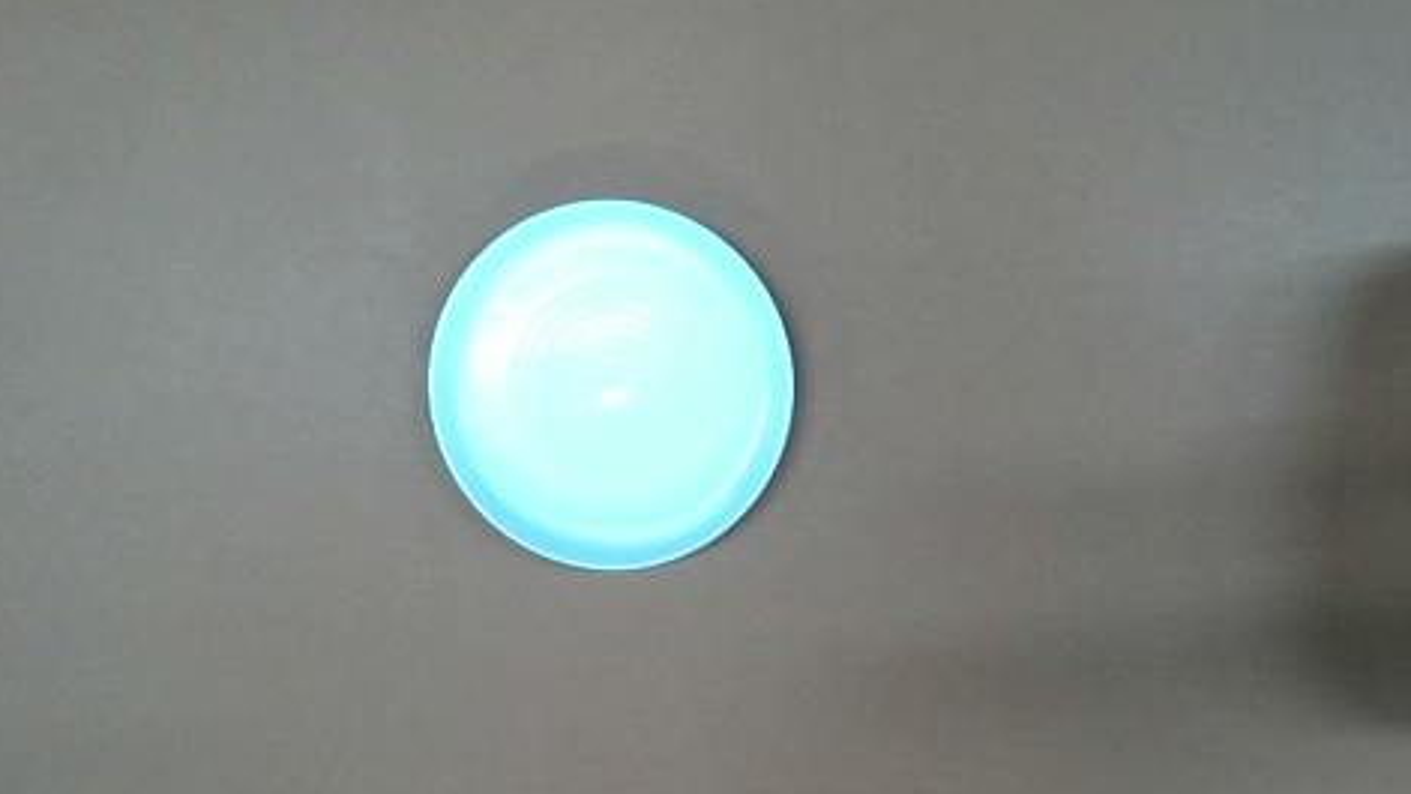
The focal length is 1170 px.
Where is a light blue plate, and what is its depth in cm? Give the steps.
Position in the image: (609, 367)
Edge pixels: (611, 202), (611, 567)
Span in pixels = 567 - 202 = 365 px
Actual span ≈ 18.4 cm
Depth = focal length * actual span / span in pixels = 1170 * 18.4 / 365 = 59.0 cm
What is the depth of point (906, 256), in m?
0.595
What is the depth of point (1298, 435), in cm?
60.5
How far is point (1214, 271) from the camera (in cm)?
59.3
